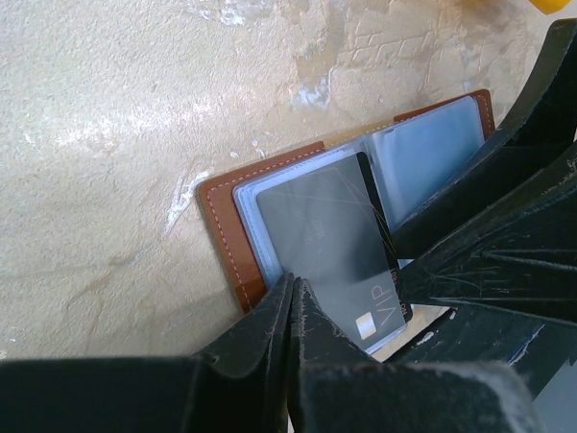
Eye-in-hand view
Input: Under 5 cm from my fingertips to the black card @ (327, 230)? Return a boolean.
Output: true
